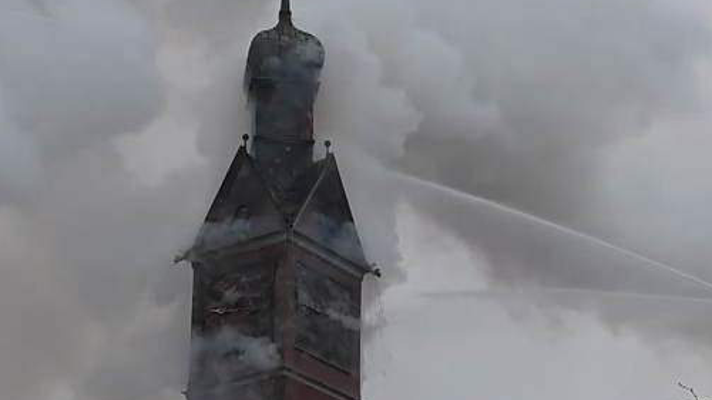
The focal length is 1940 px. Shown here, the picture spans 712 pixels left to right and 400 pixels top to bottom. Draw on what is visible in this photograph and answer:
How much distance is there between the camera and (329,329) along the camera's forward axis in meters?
61.7

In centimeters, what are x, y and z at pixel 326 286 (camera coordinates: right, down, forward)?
(-94, 279, 6236)

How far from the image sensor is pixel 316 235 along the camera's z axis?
62.6 metres

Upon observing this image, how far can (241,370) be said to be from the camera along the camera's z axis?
60004 millimetres

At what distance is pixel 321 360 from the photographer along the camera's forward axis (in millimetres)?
60683

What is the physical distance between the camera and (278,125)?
66313 millimetres

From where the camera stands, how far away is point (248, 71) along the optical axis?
6690 cm

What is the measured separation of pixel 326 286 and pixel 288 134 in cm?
643

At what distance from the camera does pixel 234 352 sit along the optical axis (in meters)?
60.5

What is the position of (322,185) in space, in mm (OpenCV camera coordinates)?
(-1090, -460, 63083)

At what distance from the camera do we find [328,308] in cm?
6205

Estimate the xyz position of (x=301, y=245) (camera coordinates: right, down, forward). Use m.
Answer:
(-1.75, 1.45, 61.81)

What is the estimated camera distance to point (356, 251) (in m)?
64.0
